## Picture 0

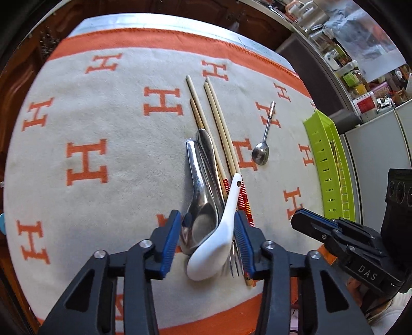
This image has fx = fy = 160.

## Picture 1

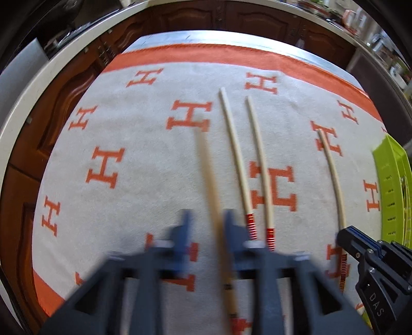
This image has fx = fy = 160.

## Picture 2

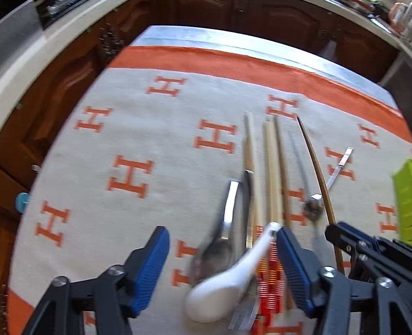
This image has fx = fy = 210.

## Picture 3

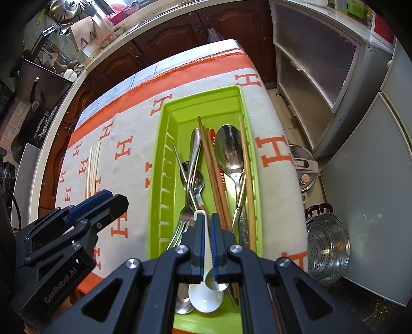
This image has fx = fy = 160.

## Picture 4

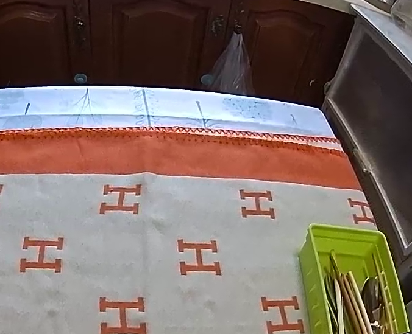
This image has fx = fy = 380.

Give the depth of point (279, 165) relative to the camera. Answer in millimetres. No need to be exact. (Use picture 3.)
181 mm

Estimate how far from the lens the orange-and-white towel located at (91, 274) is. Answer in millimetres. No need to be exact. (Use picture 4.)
365 mm

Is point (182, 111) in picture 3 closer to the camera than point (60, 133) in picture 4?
Yes

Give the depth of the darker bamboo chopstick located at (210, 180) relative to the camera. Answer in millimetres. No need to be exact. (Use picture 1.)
140 mm

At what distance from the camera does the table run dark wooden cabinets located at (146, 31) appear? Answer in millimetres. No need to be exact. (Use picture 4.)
964 mm

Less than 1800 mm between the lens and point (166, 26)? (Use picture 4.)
Yes

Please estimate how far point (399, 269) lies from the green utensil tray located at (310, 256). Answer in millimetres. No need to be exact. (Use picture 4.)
570 mm

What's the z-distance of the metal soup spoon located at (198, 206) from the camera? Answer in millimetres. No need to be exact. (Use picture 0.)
135 mm

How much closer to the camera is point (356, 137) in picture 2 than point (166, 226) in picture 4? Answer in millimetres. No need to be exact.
158 mm

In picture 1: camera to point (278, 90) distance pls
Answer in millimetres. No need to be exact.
182 mm

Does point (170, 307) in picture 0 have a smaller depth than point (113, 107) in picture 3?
Yes

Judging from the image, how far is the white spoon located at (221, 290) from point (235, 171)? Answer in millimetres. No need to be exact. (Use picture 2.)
127 mm

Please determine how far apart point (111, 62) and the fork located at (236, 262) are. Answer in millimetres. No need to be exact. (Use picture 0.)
307 mm

